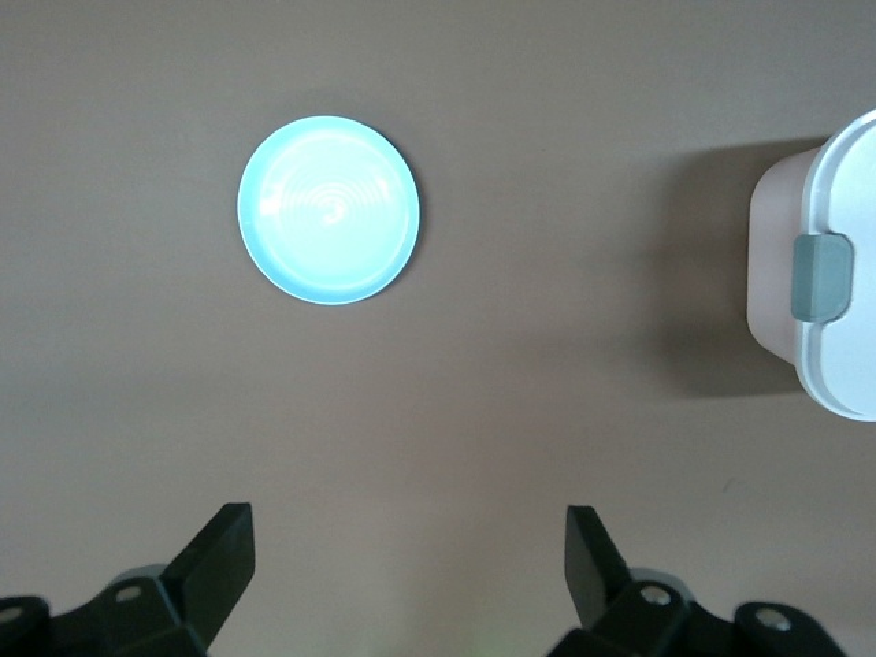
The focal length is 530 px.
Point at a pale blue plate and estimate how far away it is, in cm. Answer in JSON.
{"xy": [327, 208], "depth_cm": 54.0}
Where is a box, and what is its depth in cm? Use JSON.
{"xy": [841, 273], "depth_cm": 38.6}
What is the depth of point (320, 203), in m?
0.540
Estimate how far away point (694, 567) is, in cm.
61.5
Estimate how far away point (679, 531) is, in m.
0.606
